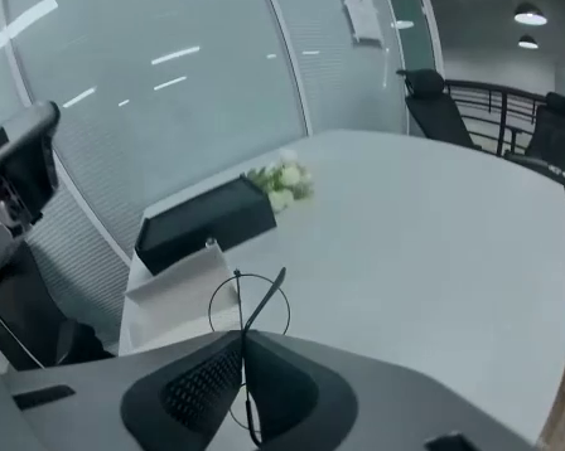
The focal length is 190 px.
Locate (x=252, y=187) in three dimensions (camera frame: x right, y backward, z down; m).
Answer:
(-0.059, -0.387, -0.080)

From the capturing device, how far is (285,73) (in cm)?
78.4

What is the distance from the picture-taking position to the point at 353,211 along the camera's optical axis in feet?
1.223

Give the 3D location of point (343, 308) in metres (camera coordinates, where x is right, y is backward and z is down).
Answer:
(0.076, -0.219, 0.098)

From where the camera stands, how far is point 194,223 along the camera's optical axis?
0.312 meters

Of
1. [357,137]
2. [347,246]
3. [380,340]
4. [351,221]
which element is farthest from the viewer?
[357,137]

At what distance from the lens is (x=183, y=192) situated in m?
0.717

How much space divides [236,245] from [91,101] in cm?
76.4

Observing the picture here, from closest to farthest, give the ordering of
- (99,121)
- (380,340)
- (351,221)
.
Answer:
(380,340)
(351,221)
(99,121)

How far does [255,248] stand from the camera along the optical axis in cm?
33.6

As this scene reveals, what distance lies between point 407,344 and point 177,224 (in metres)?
0.393

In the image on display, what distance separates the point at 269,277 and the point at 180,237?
0.163 metres

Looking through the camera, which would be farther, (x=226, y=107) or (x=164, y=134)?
(x=226, y=107)

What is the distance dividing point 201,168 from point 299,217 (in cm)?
58.1

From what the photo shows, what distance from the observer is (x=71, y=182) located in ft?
1.472

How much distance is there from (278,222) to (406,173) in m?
0.362

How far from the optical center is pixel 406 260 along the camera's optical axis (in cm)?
25.7

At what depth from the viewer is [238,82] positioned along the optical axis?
27.39 inches

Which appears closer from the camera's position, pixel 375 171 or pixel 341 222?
pixel 341 222

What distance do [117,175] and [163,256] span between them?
1.890ft

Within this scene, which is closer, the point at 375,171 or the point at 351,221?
the point at 351,221

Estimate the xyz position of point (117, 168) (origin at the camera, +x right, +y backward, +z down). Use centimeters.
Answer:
(-62.4, -55.8, -24.0)

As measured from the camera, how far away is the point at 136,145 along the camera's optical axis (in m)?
0.573
